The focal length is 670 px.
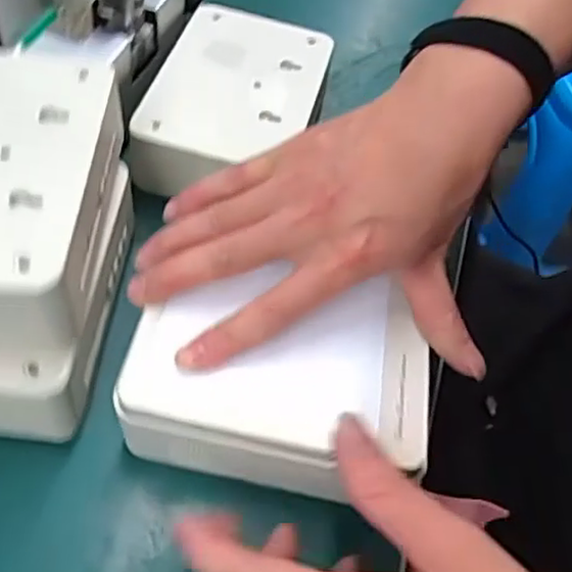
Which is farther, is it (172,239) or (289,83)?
(289,83)

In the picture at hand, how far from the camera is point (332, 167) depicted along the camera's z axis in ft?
1.003

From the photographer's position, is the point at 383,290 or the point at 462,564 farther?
the point at 383,290

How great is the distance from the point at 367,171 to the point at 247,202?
0.059 m

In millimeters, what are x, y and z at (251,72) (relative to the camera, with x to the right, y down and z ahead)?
(-23, -142, 425)

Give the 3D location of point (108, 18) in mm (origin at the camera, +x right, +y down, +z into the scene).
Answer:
(-107, -160, 379)

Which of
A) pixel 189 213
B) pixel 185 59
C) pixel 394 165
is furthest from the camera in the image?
pixel 185 59

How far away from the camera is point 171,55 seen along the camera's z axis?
16.46 inches

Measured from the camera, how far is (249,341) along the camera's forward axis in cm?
30.8

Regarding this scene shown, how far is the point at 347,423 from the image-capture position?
0.901ft

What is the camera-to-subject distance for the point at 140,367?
0.321 meters

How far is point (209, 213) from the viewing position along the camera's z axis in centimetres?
32.6

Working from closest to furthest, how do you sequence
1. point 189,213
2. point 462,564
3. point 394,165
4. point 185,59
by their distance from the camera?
point 462,564 → point 394,165 → point 189,213 → point 185,59

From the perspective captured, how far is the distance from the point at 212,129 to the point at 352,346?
0.520 ft

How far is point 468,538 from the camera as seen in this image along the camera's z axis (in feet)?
0.844

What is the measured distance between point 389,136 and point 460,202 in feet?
0.144

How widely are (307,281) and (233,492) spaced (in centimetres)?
12.5

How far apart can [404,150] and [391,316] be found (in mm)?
84

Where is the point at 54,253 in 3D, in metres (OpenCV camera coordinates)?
(-0.095, -0.014, 0.274)

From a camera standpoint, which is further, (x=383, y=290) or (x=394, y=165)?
(x=383, y=290)

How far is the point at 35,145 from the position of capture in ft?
0.984

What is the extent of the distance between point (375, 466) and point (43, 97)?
224 millimetres

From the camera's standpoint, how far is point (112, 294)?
363 mm
